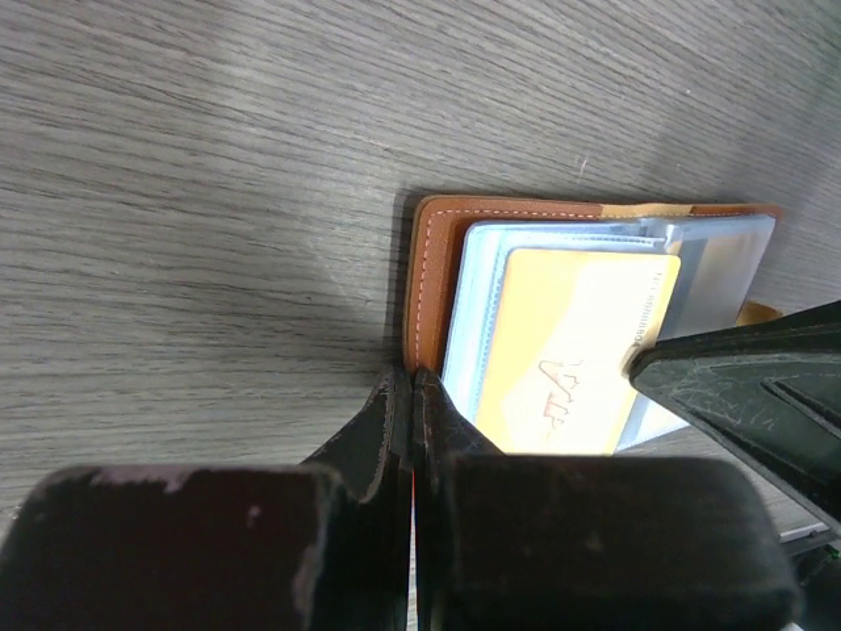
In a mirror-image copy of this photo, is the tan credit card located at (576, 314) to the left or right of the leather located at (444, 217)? left
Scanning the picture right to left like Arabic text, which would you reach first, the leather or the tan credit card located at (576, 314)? the tan credit card
